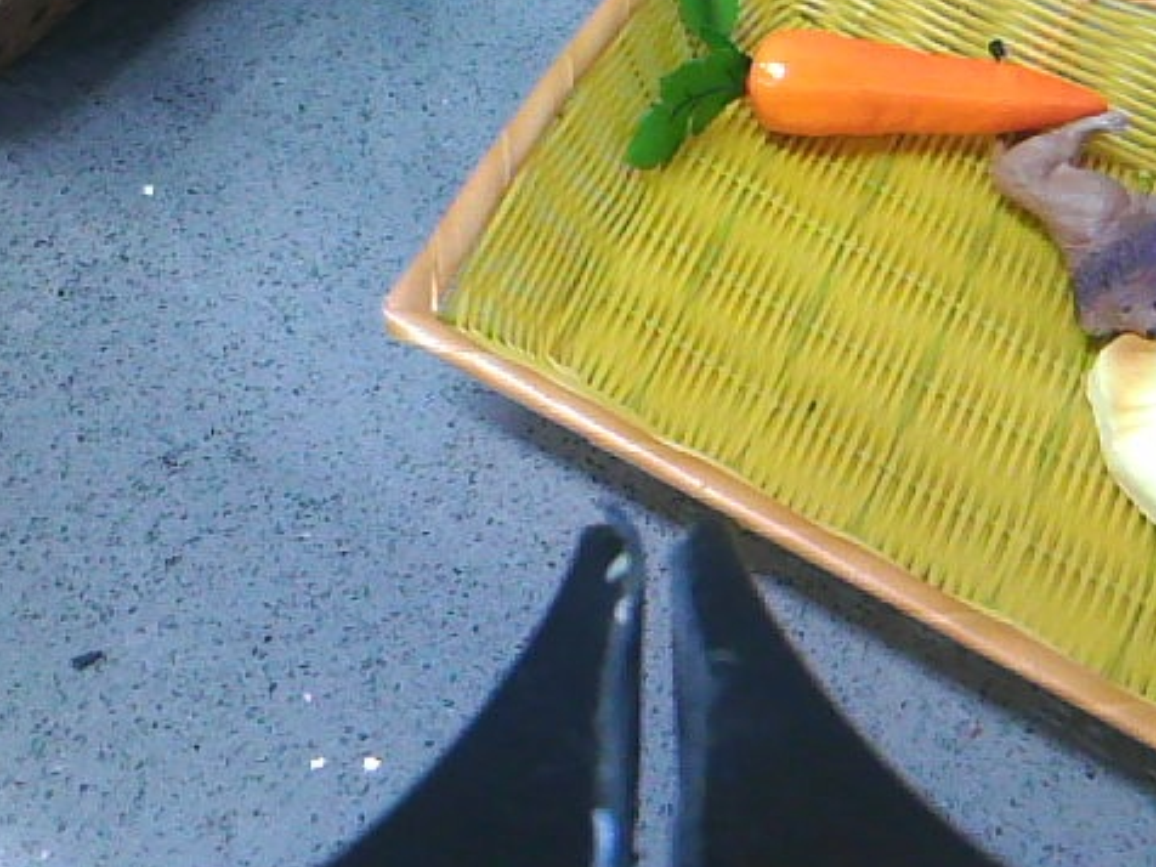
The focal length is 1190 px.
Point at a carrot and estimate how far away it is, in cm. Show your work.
Position in the image: (814, 81)
Opposite edges: (746, 82), (1077, 82)
Size in the image = 1077 − 746 = 331 px
Actual size ≈ 13.0 cm
Depth = focal length × actual size / size in the image = 1190 × 13.0 / 331 = 46.7 cm
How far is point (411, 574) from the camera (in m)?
0.38
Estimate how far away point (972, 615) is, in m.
0.31
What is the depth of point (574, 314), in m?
0.42
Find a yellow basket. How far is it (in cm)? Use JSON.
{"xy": [819, 333], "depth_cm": 43.4}
